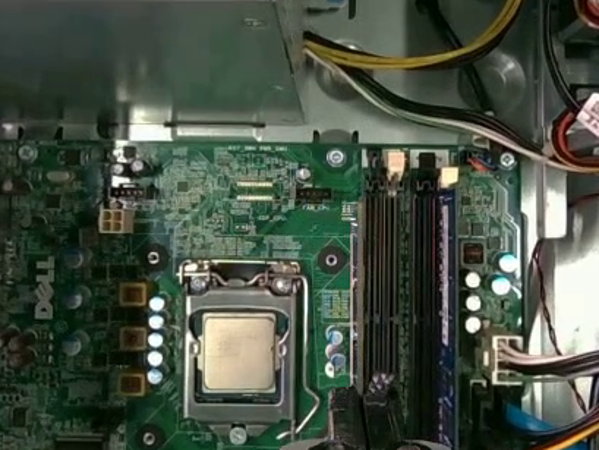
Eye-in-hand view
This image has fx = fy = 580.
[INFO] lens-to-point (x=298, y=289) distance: 10 inches
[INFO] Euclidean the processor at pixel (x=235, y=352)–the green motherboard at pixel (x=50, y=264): 3 inches
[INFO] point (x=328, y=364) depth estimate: 10 inches
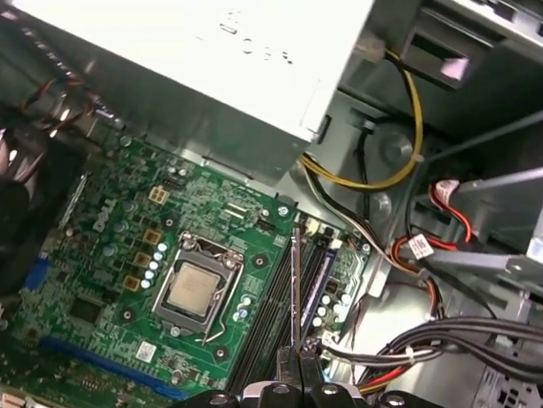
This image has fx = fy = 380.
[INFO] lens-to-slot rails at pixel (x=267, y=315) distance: 11 inches
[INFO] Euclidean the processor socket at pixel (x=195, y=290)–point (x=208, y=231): 2 inches
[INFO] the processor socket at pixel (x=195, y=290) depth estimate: 11 inches
